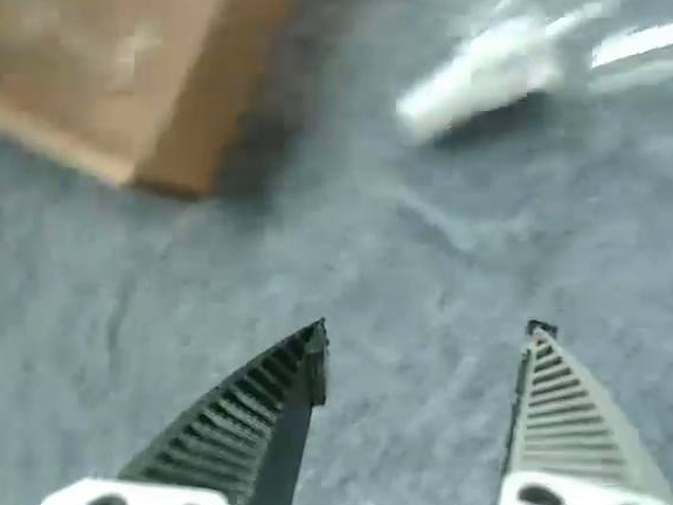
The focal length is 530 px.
Input: Work out how far the cardboard box at <189, 110> is from the camera's viewpoint.
A: 16.4cm B: 9.6cm C: 27.9cm
Output: A
Input: What is the Euclidean distance between the cardboard box at <189, 110> and pixel <531, 194>?
A: 5.5cm B: 21.2cm C: 2.8cm D: 10.8cm
Output: D
Input: Answer this for the image: pixel <430, 171> closer to the camera than pixel <259, 398>?
A: No B: Yes
Output: A
Input: Estimate the camera's range to pixel <591, 27>.
A: 5.0cm B: 8.9cm C: 28.7cm D: 16.0cm
Output: D
Input: Tell me which of pixel <96, 262> and pixel <531, 194> sits nearer to the lens.
A: pixel <531, 194> B: pixel <96, 262>
Output: A
Input: how far is pixel <259, 398> from pixel <528, 262> in real life
A: 17.0cm B: 9.7cm
Output: B
Input: What's the camera depth reading for pixel <635, 26>?
A: 3.8cm B: 9.8cm C: 6.1cm D: 15.6cm
Output: D
